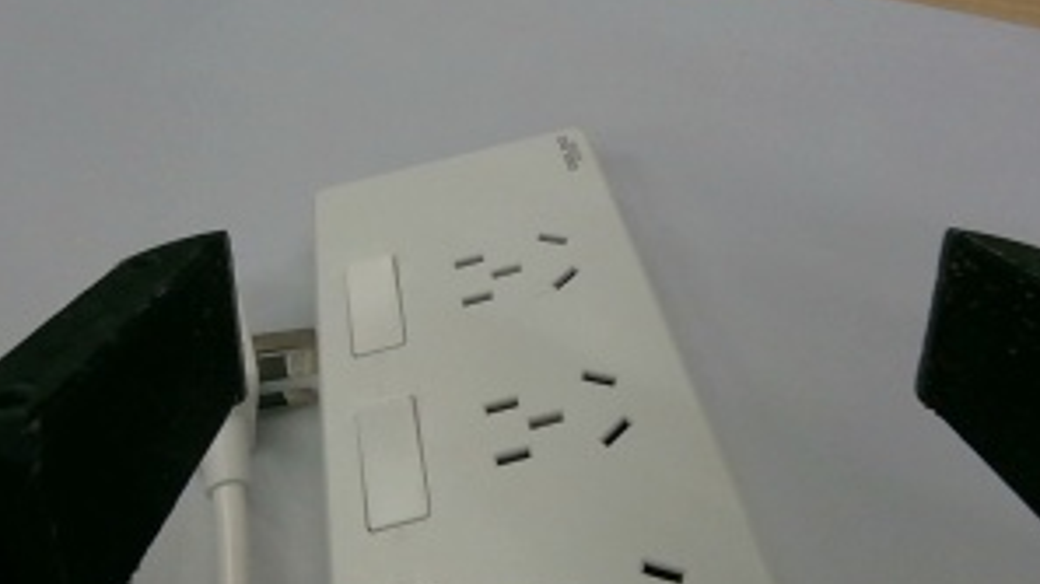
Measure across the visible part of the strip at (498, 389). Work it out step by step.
Real size ≈ 8.6 cm
Opposite edges: (319, 400), (686, 378)
Size in the image = √((686 − 319)² + (400 − 378)²) = 368 px
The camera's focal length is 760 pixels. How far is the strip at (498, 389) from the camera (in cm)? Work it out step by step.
Distance from the camera = focal length × real size / size in the image = 760 × 8.6 / 368 = 17.8 cm
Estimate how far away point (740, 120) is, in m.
0.260
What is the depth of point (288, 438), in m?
0.203
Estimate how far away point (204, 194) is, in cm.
27.3
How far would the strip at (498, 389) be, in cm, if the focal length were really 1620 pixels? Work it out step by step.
Distance from the camera = focal length × real size / size in the image = 1620 × 8.6 / 368 = 37.9 cm
